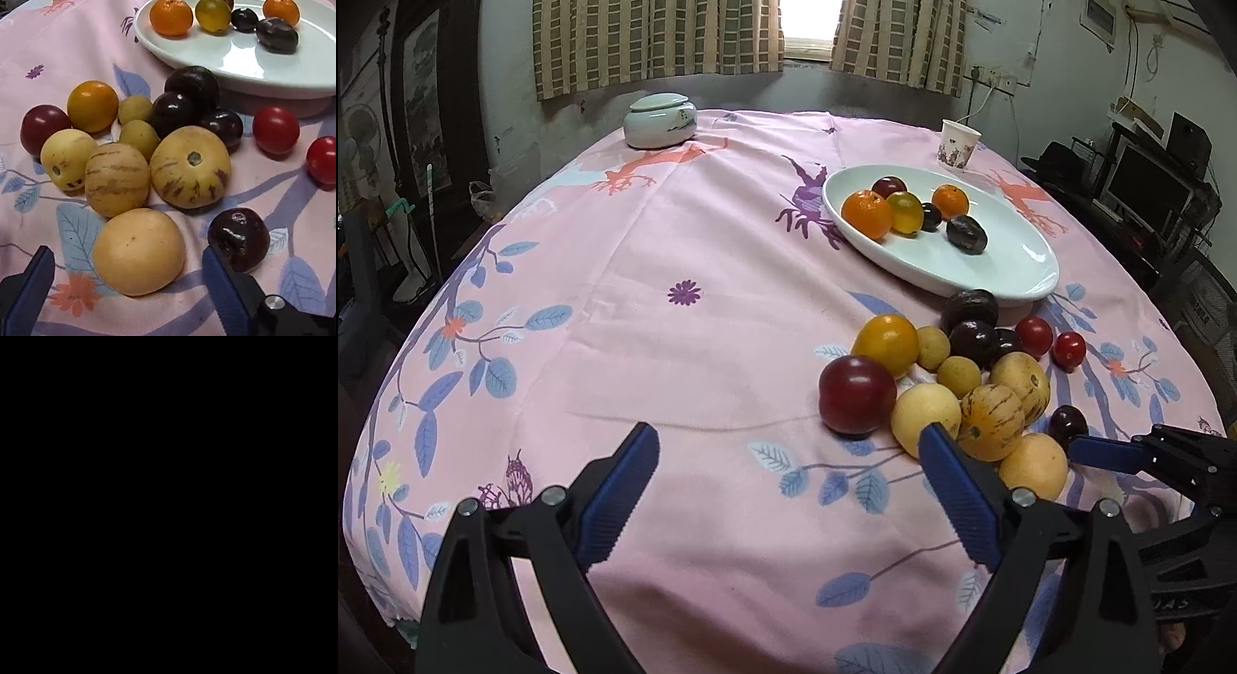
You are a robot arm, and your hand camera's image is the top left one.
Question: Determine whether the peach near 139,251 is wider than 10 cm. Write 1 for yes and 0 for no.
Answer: 0

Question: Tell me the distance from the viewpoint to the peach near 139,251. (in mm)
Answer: 118 mm.

